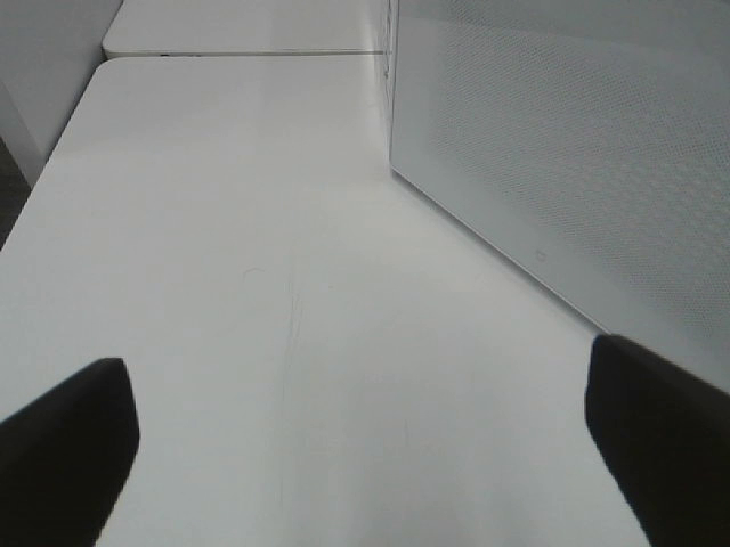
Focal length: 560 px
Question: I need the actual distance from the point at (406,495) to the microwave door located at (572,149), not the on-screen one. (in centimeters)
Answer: Best guess: 24.0 cm.

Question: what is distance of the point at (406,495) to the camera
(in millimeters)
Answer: The camera is 346 mm from the point at (406,495).

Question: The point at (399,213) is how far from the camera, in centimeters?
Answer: That's 52.0 cm.

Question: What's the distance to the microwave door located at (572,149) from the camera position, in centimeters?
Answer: I'd say 36.1 cm.

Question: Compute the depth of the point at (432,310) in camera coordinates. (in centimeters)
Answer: 44.4 cm or so.

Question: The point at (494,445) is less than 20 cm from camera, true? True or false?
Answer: False

